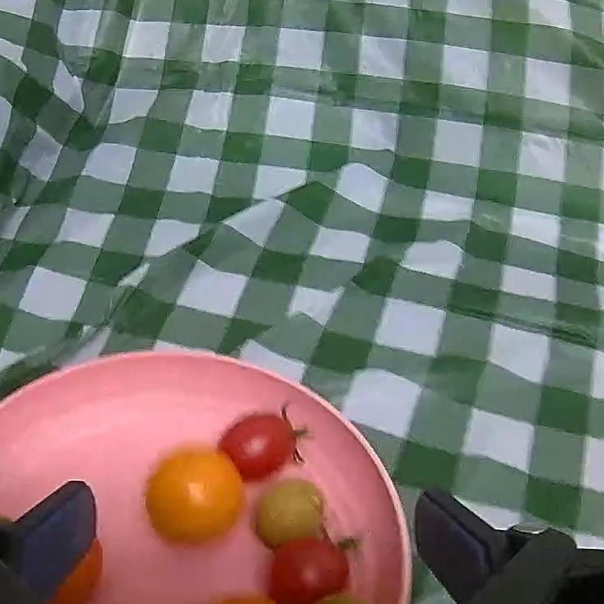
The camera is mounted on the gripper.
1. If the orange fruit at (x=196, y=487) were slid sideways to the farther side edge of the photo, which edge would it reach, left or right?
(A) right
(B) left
(A)
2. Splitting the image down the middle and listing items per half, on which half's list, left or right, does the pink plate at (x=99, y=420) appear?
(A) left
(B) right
(A)
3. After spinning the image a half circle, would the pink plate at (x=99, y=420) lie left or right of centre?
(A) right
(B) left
(A)
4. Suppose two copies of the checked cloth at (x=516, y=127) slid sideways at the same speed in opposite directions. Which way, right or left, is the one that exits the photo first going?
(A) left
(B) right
(B)
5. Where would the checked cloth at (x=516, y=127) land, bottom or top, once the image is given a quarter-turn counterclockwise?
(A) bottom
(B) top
(B)
